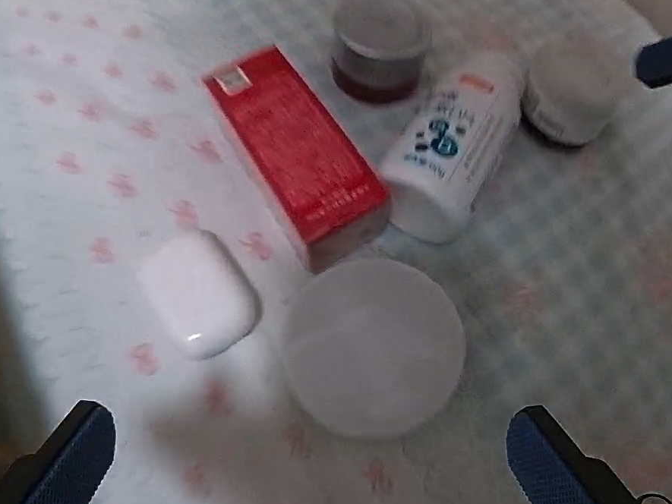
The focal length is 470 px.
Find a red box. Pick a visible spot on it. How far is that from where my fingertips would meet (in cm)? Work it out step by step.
Where the fingertips would meet: pixel (310, 402), depth ~ 13.1 cm
Red box: pixel (294, 156), depth ~ 19.6 cm
Forward = object depth - fingertip depth = 19.6 - 13.1 = 6.5 cm
Right of the fingertips ~ -0.7 cm
Down from the fingertips ~ -8.8 cm
Distance = sqrt(forward**2 + right**2 + down**2) = sqrt(6.5**2 + (-0.7)**2 + (-8.8)**2) = 11.0 cm
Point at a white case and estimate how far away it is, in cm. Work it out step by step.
Pixel: (197, 294)
Opposite edges: (159, 320), (240, 266)
Apparent span = sqrt((240 - 159)**2 + (320 - 266)**2) = 97 px
Physical span ~ 4.6 cm
Depth = focal length * physical span / apparent span = 470 * 4.6 / 97 = 22.3 cm
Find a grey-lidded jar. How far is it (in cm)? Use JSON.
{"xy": [380, 50], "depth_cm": 21.9}
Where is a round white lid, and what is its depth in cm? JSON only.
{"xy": [374, 346], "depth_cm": 17.8}
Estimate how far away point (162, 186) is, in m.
0.233
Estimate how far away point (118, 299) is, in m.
0.213
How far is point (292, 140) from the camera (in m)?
0.198
